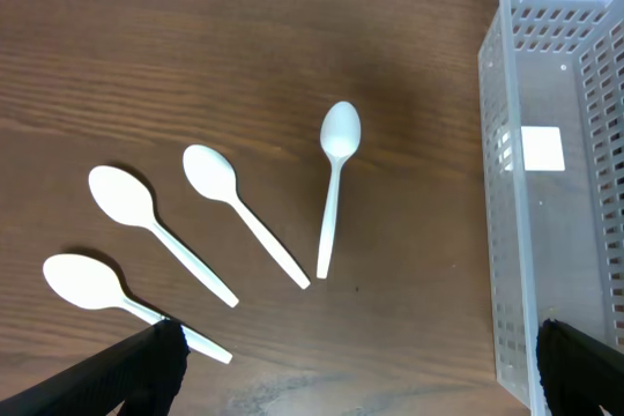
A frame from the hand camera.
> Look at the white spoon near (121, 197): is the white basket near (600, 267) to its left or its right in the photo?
right
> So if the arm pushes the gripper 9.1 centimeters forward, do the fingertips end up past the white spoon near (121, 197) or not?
no
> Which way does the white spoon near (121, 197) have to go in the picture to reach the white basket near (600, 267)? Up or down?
down
